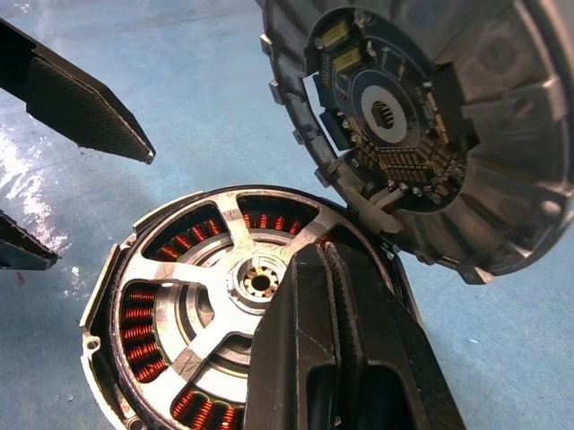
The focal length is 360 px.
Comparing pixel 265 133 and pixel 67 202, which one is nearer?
pixel 67 202

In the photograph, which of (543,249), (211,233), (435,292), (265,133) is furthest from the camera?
(265,133)

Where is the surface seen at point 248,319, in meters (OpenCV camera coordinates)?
(-0.010, 0.029, 0.098)

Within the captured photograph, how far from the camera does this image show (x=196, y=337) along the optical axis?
0.094 meters

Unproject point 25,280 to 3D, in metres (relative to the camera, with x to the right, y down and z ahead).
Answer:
(-0.104, 0.026, 0.141)

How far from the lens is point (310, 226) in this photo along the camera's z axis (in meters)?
0.112

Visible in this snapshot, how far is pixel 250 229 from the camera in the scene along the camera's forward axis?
0.120m

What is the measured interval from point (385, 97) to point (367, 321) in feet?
0.166

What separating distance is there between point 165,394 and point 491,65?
94 millimetres

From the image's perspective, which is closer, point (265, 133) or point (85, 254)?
point (85, 254)

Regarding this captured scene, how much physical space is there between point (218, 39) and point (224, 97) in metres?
0.140

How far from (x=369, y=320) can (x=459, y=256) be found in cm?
3.4

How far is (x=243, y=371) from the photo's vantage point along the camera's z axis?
93mm

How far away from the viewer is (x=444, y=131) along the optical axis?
0.071 metres

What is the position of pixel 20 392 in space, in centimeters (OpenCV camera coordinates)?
(-8.4, 5.6, 11.1)

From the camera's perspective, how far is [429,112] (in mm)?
72

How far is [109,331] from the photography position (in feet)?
0.303

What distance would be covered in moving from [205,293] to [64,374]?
6.0cm

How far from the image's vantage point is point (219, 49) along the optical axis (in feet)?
1.164

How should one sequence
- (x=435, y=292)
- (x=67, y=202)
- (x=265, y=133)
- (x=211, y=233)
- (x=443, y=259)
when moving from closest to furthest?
(x=443, y=259) < (x=211, y=233) < (x=435, y=292) < (x=67, y=202) < (x=265, y=133)

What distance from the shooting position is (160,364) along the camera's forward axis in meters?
0.092

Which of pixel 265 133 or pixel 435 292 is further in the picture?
pixel 265 133

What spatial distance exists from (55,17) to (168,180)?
0.347m
